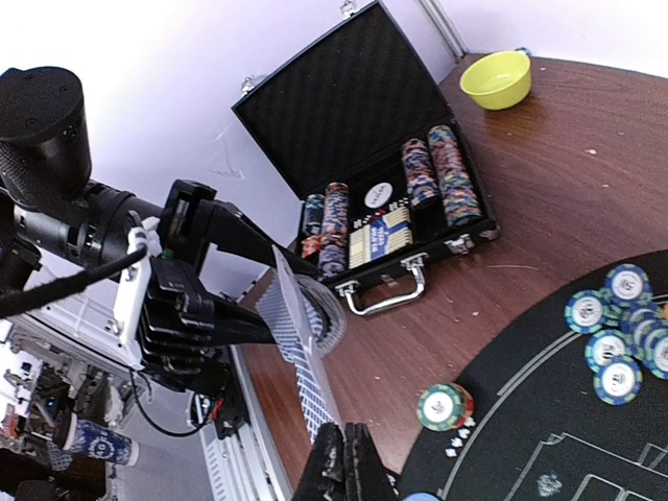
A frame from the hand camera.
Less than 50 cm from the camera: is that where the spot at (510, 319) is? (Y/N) Y
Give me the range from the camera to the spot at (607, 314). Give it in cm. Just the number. 23.6
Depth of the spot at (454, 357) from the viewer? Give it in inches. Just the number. 12.7
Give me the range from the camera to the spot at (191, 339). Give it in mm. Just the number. 121
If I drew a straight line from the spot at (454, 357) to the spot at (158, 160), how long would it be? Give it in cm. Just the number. 53.7
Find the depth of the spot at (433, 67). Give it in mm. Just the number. 661
